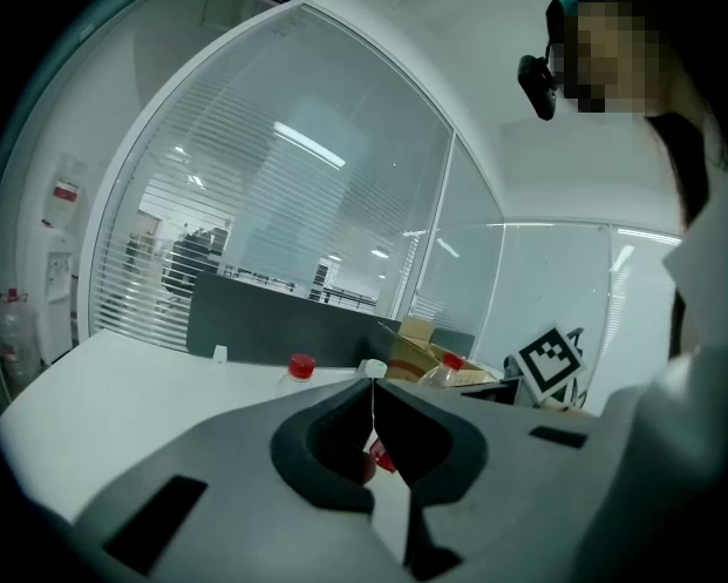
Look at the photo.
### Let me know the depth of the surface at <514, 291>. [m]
1.445

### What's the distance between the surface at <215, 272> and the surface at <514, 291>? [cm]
219.9

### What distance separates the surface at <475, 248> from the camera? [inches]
49.2

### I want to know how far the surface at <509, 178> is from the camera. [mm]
1479

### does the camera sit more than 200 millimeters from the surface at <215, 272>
Yes.

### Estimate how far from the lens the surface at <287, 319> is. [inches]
21.1

